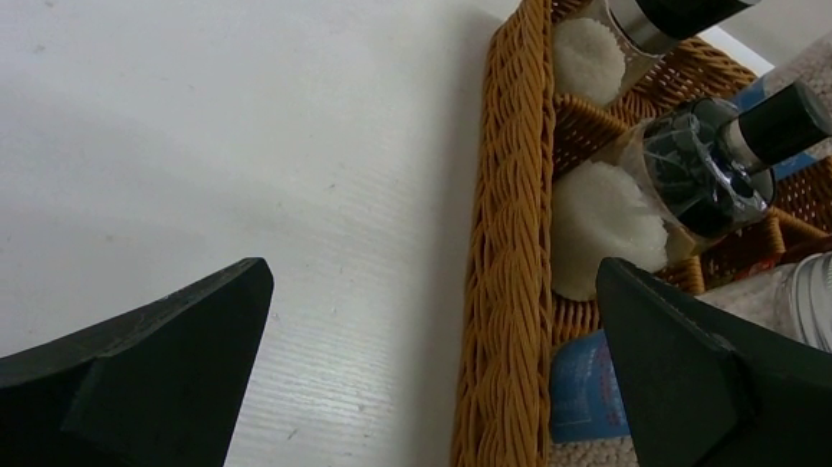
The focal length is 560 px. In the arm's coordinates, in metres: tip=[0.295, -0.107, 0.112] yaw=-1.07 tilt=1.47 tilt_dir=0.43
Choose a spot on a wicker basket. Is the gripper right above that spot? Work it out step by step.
Wicker basket: pixel (538, 132)
Going straight down, the gripper lands at: (307, 367)
Error right in the picture: about 0.071 m
Error up in the picture: about 0.101 m
Picture right, in the arm's axes = (cos(yaw), sin(yaw)) = (cos(-1.07), sin(-1.07)) = (0.480, -0.877)
Picture up, in the arm's axes = (-sin(yaw), cos(yaw)) = (0.877, 0.480)
Move = error right * picture right + error up * picture up = 0.071 * (0.480, -0.877) + 0.101 * (0.877, 0.480) = (0.123, -0.014) m
Goal = tip + move = (0.295, -0.107) + (0.123, -0.014) = (0.418, -0.121) m
Length of the move = sqrt(0.123^2 + (-0.014)^2) = 0.124 m
Lined up (within 0.02 m)? 0.124 >= 0.02, so no
